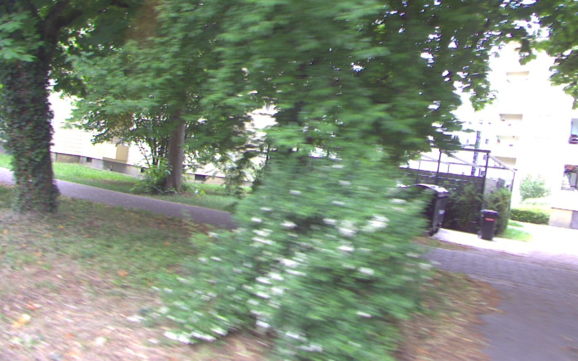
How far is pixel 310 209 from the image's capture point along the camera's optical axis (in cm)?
328

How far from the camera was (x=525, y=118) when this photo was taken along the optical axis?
174ft

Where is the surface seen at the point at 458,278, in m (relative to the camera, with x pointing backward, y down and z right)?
(-7.11, 1.54, 2.77)

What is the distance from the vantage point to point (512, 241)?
14.7 metres

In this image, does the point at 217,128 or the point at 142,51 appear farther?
the point at 217,128

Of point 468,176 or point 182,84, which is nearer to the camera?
point 182,84

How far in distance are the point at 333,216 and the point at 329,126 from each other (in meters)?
0.91

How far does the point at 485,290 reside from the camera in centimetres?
653

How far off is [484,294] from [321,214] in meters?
4.15

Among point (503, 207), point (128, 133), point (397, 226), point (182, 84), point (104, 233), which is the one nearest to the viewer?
point (397, 226)

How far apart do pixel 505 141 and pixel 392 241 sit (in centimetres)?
5986

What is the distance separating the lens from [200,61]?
541 centimetres

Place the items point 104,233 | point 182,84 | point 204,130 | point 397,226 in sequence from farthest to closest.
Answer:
point 104,233
point 204,130
point 182,84
point 397,226

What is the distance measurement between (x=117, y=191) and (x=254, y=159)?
1109cm

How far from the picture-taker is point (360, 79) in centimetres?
434

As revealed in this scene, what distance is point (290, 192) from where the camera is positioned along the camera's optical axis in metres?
3.57

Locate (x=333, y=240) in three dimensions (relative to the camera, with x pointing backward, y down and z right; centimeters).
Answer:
(-309, 41, 31)

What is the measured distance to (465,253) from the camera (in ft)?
33.0

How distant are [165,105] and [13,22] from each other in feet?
6.65

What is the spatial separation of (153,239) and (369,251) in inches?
195

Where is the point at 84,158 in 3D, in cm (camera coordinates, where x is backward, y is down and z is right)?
(-2964, -140, -1358)

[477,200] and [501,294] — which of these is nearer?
[501,294]

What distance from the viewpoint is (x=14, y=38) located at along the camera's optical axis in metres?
6.33
